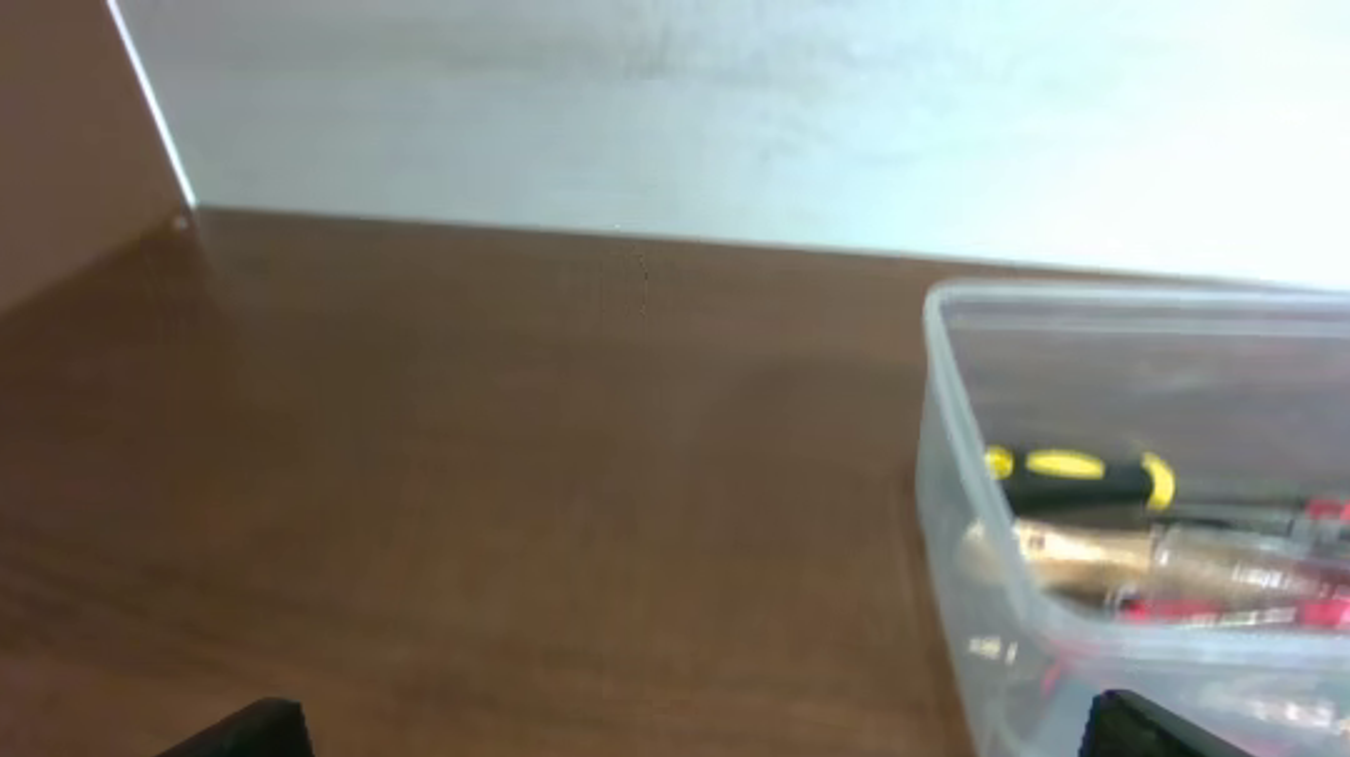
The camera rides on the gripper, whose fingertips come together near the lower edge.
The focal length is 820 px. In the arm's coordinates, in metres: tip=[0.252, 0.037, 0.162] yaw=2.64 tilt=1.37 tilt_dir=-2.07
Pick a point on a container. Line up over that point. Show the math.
Container: pixel (1326, 390)
Spot straight below the gripper: below the image
Offset right in the image ≈ 0.287 m
Offset up in the image ≈ 0.260 m
Image right, in the arm's axes = (cos(yaw), sin(yaw)) = (cos(2.64), sin(2.64)) = (-0.877, 0.481)
Image up, in the arm's axes = (-sin(yaw), cos(yaw)) = (-0.481, -0.877)
Move = offset right × image right + offset up × image up = 0.287 × (-0.877, 0.481) + 0.260 × (-0.481, -0.877) = (-0.377, -0.090) m
New position = tip + move = (0.252, 0.037) + (-0.377, -0.090) = (-0.125, -0.053) m
Distance to move = √((-0.377)² + (-0.090)²) = 0.388 m
Lined up before moving (within 0.02 m)? 0.388 ≥ 0.02, so no
